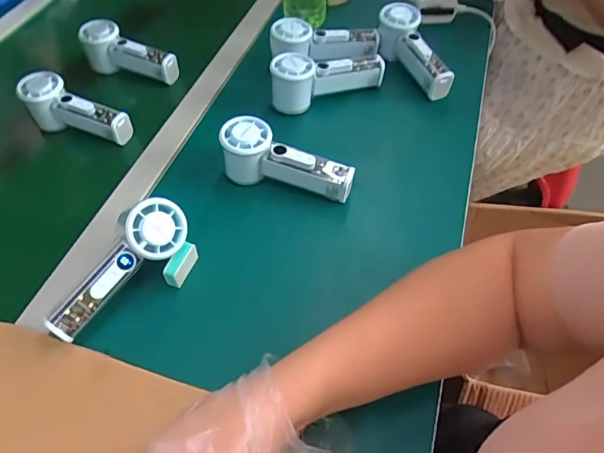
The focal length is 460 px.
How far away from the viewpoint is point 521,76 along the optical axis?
2.730ft

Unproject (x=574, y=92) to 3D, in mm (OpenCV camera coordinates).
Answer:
(460, -227, 795)

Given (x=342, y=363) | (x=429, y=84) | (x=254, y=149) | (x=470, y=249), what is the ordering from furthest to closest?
1. (x=429, y=84)
2. (x=254, y=149)
3. (x=470, y=249)
4. (x=342, y=363)

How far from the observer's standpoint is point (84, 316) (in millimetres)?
405

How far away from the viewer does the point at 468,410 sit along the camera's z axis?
20.90 inches

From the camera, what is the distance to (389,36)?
628 mm

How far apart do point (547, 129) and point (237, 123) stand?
0.622 meters

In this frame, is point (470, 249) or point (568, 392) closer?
point (568, 392)

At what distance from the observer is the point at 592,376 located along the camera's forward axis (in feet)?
0.811

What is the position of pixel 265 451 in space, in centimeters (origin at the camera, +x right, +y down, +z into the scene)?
(-2.2, 13.2, 26.9)

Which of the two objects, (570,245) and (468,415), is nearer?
(570,245)

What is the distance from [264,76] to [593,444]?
1.608ft

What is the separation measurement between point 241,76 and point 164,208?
0.240 meters

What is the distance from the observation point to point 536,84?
32.45 inches

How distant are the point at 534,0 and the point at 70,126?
0.771 meters

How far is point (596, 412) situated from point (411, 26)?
0.543 metres

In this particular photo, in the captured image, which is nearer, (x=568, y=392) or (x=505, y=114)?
(x=568, y=392)

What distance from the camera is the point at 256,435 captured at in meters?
0.275

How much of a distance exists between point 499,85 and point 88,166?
72.7 centimetres

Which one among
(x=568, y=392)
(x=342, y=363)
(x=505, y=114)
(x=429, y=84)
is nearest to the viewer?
(x=568, y=392)

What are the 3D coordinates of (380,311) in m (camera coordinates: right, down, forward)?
(0.059, 0.065, 0.355)

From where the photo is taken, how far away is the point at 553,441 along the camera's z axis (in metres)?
0.227

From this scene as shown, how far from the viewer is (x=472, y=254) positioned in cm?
37.9
